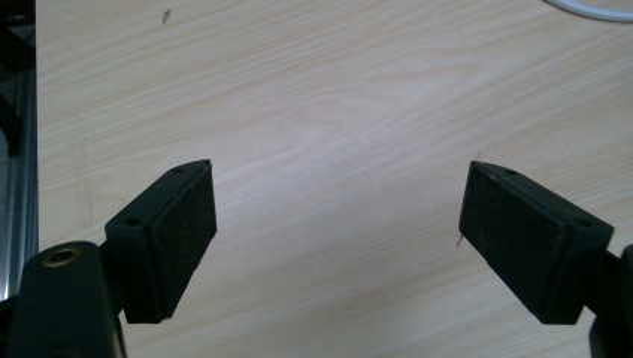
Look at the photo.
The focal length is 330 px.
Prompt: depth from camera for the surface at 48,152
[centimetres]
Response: about 23.1cm

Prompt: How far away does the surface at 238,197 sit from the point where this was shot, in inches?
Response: about 7.9in

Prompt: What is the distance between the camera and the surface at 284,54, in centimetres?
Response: about 23.4cm

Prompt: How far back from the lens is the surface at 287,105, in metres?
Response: about 0.219m

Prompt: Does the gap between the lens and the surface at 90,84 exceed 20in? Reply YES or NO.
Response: NO

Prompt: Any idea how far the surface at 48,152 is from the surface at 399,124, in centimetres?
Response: about 24.7cm

